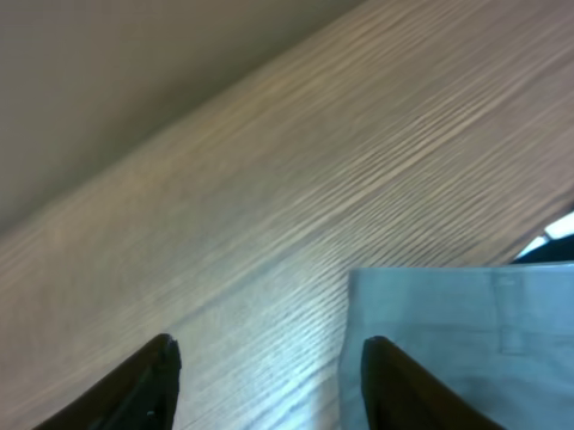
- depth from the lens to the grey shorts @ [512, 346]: 24.3 centimetres
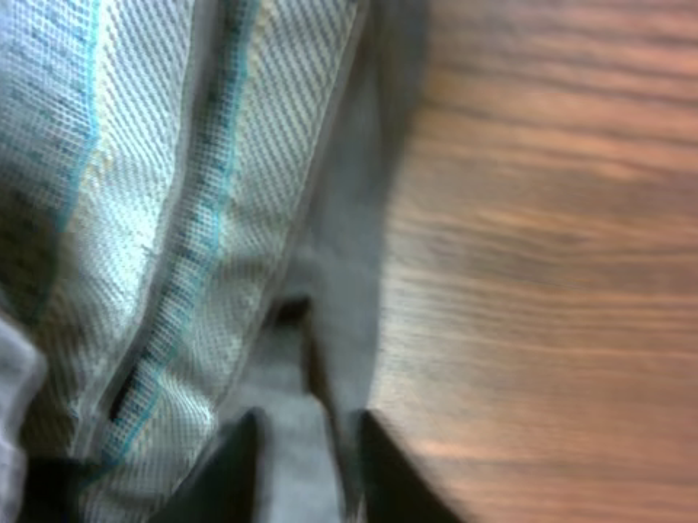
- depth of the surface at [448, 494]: 19.7 centimetres
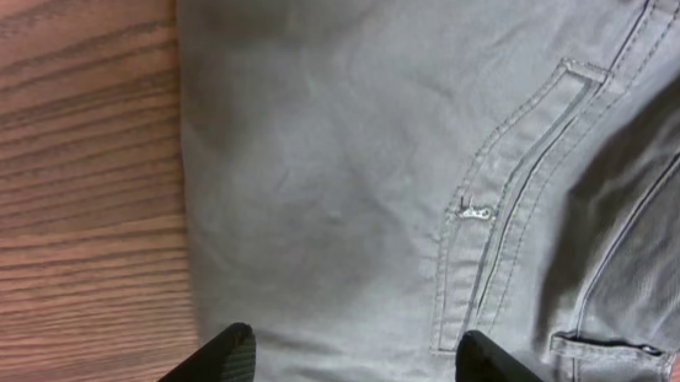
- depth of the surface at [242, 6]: 15.3 centimetres
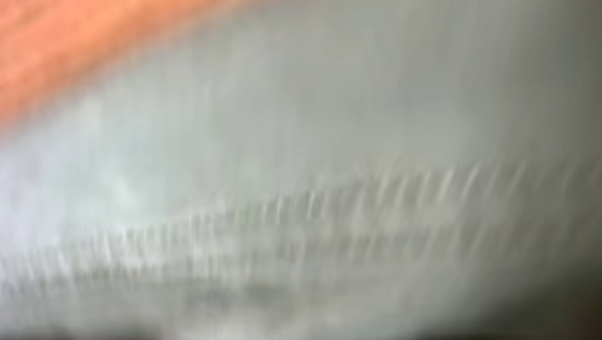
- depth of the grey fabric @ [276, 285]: 11.2 centimetres
